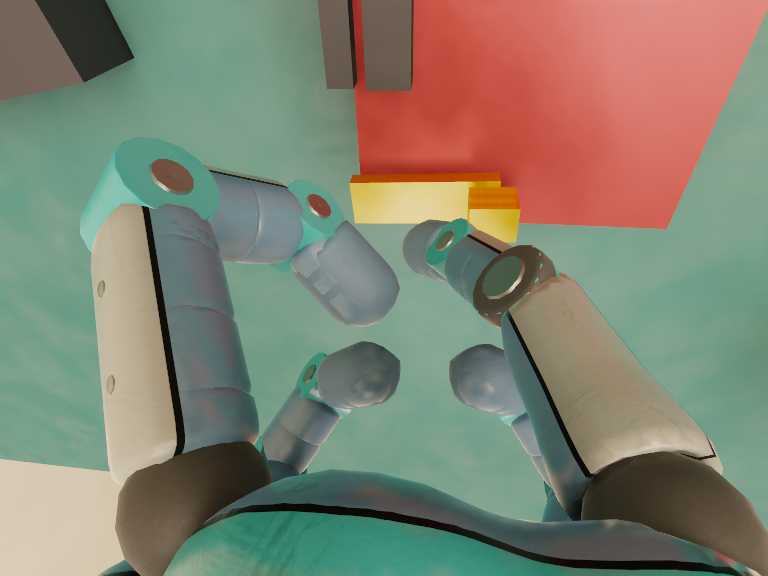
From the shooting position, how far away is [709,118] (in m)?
0.132

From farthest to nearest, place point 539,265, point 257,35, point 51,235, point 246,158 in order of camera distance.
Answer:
point 51,235 → point 246,158 → point 257,35 → point 539,265

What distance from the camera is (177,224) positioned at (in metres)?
0.059

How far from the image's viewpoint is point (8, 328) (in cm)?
33.6

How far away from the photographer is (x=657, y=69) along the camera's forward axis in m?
0.125

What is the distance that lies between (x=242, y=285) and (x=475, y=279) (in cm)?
21.7

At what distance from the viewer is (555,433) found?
5.2cm

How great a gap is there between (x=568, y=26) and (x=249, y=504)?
137 millimetres

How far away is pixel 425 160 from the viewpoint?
0.151 meters

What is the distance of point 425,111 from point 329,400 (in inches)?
3.64

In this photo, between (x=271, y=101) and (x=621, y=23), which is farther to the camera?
(x=271, y=101)

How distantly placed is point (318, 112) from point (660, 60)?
0.429 ft

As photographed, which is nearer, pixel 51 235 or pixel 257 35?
pixel 257 35

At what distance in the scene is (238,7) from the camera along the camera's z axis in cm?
17.6

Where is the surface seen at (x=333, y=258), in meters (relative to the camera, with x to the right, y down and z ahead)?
(-0.009, -0.006, 0.084)

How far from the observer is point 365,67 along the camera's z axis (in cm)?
12.7

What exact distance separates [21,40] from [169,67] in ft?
0.166

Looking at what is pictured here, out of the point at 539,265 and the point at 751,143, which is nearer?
the point at 539,265

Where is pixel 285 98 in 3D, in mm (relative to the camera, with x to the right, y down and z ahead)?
(-43, -84, 197)

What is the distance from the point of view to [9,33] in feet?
0.522

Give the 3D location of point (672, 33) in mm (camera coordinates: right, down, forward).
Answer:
(77, -68, 119)

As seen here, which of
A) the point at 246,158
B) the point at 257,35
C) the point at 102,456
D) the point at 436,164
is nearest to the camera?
the point at 436,164

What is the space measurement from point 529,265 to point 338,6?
0.301ft
